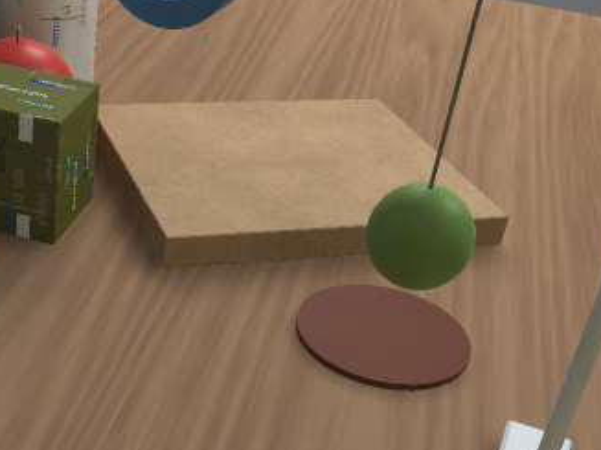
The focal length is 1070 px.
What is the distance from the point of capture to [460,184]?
723 millimetres

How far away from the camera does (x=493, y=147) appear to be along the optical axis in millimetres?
842

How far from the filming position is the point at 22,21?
28.89 inches

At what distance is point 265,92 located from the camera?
871 mm

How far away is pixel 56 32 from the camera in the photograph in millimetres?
744

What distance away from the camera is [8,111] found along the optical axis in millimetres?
580

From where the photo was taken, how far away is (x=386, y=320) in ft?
1.943

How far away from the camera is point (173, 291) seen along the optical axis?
0.590 metres
